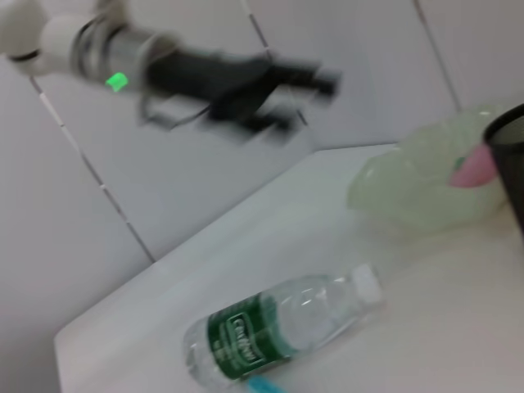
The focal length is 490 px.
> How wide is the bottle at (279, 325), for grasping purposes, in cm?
Approx. 5.9 centimetres
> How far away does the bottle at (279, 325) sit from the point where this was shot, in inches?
Approx. 15.9 inches
